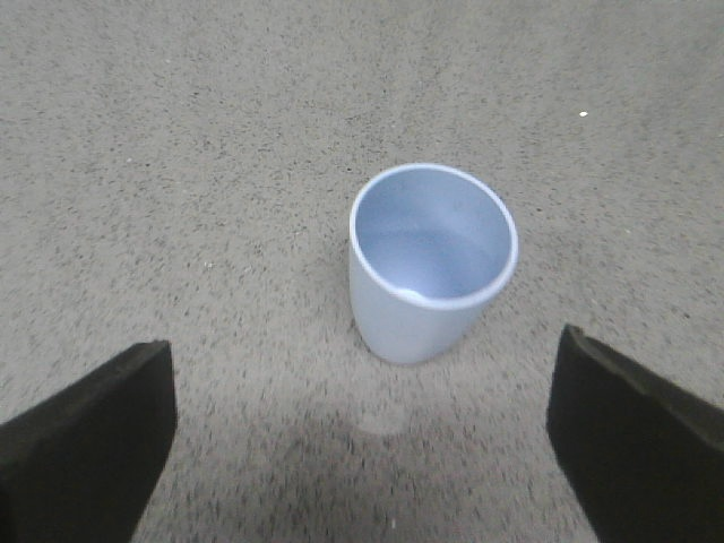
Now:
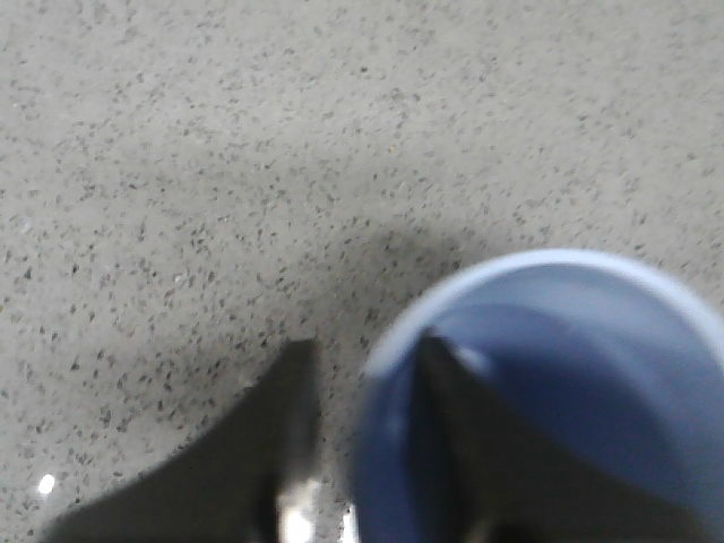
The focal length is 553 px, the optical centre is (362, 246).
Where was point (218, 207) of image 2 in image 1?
[269, 234]
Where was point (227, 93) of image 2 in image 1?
[274, 179]
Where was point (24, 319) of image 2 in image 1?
[159, 289]
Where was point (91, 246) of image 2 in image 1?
[198, 253]
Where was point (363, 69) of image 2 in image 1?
[349, 167]
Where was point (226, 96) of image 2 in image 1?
[274, 181]
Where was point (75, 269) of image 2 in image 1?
[188, 264]
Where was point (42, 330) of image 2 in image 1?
[169, 295]
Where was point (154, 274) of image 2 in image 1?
[232, 267]
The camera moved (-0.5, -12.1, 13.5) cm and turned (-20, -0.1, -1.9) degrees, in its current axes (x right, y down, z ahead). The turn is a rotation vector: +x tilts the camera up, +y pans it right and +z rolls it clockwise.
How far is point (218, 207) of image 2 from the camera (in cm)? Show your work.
Same point in image 1: (269, 234)
Lens distortion: small
With the camera's turn undone = (269, 234) rotated by (20, 0.1, 1.9) degrees = (267, 28)
Parallax in y = 28 - 207 = -179 px
Pixels from centre = 28 - 246 = -218 px
Depth = (focal length * move down - pixels from centre * move ahead) / parallax = (553 * (-12.1) - (-218) * 13.5) / (-179) = (-6691.3 - (-2943)) / (-179) = -3748.3 / (-179) = 20.9 cm
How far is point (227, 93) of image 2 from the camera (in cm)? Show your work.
Same point in image 1: (274, 179)
Lens distortion: small
With the camera's turn undone = (274, 179) rotated by (20, 0.1, 1.9) degrees = (271, -38)
Parallax in y = -38 - 93 = -131 px
Pixels from centre = -38 - 246 = -284 px
Depth = (focal length * move down - pixels from centre * move ahead) / parallax = (553 * (-12.1) - (-284) * 13.5) / (-131) = (-6691.3 - (-3834)) / (-131) = -2857.3 / (-131) = 21.8 cm
